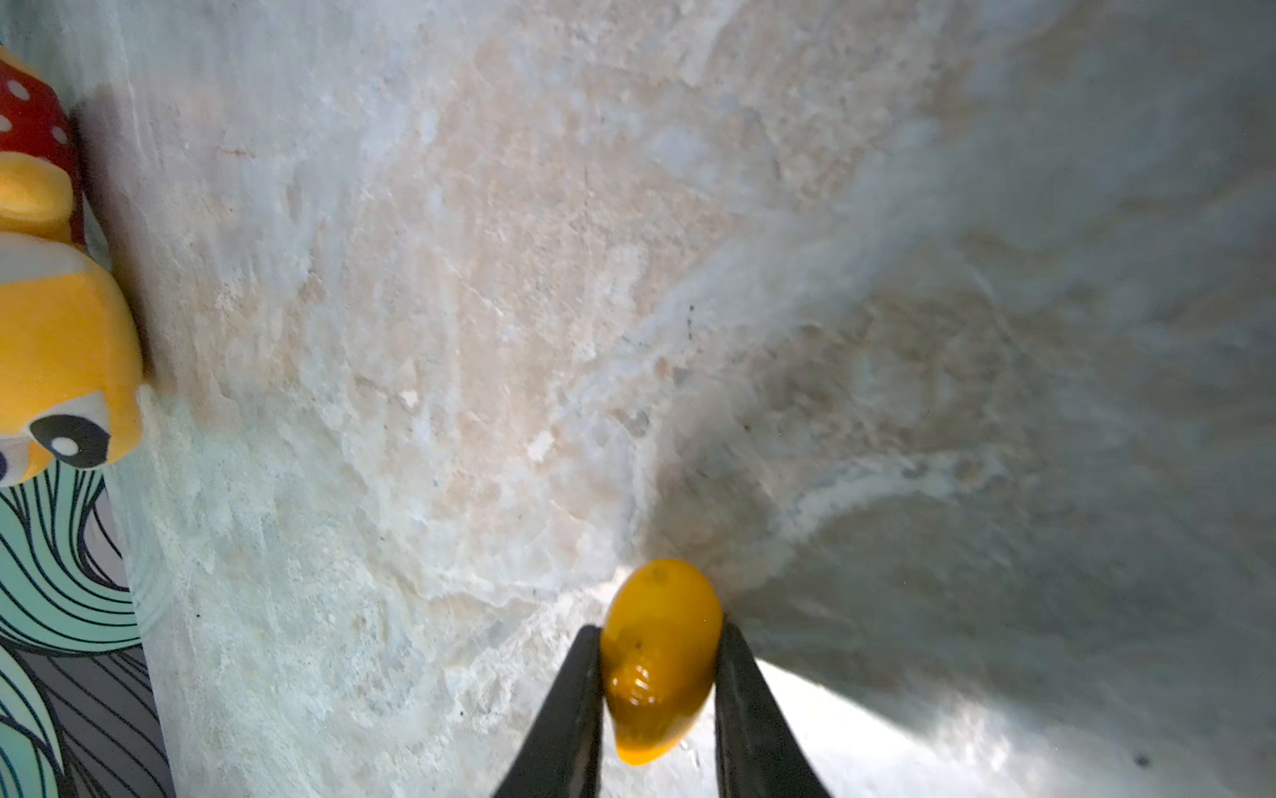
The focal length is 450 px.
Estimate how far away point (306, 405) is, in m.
0.173
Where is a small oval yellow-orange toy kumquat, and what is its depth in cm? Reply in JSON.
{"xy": [662, 630], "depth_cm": 8.1}
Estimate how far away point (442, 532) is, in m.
0.145
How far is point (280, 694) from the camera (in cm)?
23.9
